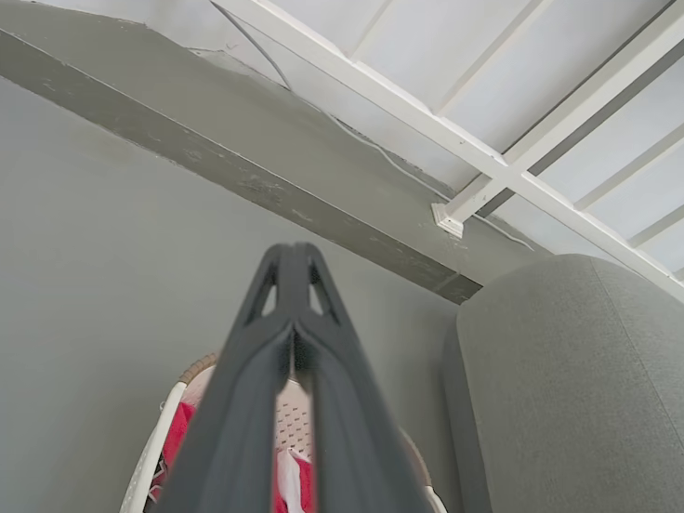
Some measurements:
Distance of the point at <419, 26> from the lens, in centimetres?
about 94.5 centimetres

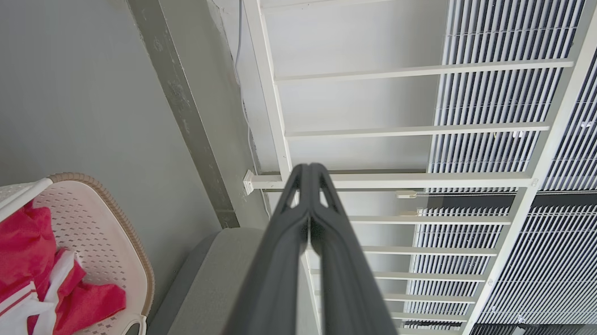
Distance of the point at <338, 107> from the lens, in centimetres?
about 108.3 centimetres

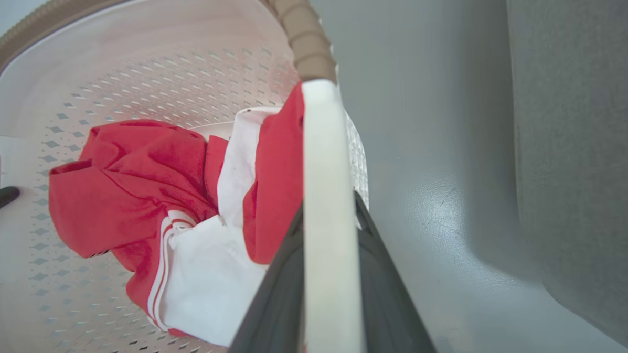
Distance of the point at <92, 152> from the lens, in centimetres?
about 19.8 centimetres

